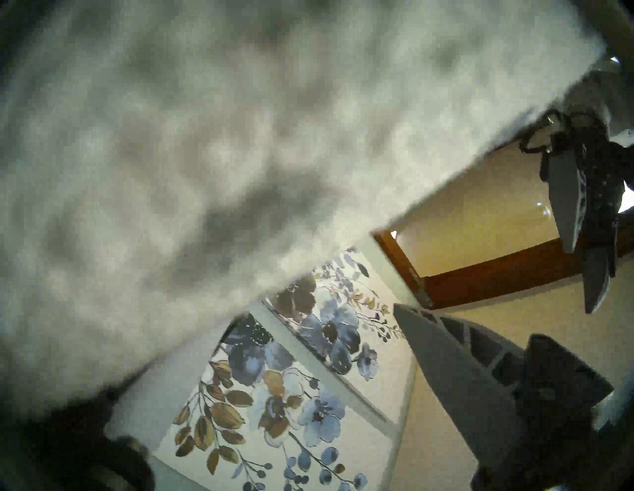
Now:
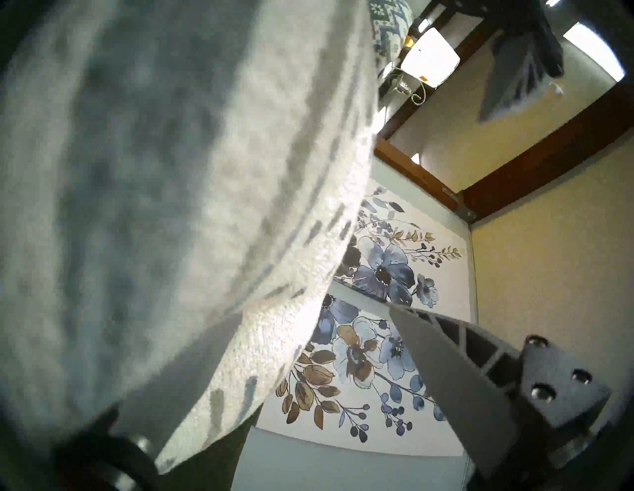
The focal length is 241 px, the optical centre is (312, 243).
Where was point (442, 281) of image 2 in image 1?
[385, 357]
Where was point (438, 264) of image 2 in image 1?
[386, 339]
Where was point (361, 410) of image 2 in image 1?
[262, 468]
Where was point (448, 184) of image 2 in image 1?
[416, 266]
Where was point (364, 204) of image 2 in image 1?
[334, 257]
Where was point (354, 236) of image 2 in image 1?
[314, 281]
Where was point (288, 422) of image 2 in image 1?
[178, 455]
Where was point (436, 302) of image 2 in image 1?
[373, 377]
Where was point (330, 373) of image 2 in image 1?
[240, 418]
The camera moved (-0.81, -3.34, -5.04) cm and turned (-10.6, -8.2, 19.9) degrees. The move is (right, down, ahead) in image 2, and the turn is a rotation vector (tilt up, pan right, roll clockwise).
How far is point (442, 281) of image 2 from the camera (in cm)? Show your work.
Same point in image 1: (385, 357)
Lens distortion: small
Without the rotation = (385, 357) rotated by (10.6, 8.2, -19.9) degrees = (446, 276)
Disparity in y = 276 - 281 = -5 px, too small to triangulate
Estimated depth ≈ 156.1 cm
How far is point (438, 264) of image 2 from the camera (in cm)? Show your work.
Same point in image 1: (386, 339)
Lens distortion: small
Without the rotation = (386, 339) rotated by (10.6, 8.2, -19.9) degrees = (443, 259)
Disparity in x = 443 - 438 = 5 px, too small to triangulate
Estimated depth ≈ 160.9 cm
